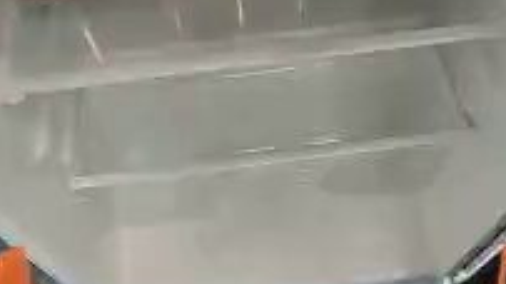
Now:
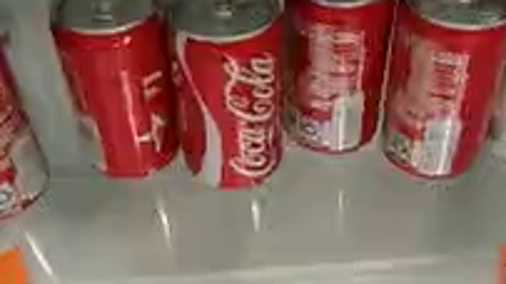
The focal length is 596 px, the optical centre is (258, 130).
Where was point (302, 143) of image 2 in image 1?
out of view
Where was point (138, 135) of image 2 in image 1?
out of view
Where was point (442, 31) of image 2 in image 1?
out of view
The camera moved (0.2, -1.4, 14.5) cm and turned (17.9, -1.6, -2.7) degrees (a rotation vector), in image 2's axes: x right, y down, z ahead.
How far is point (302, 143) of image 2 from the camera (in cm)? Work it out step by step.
Match in image 1: out of view, so can't triangulate
Depth by eye ≈ 35.2 cm
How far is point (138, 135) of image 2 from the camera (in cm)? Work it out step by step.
Match in image 1: out of view, so can't triangulate
Depth by eye ≈ 31.6 cm
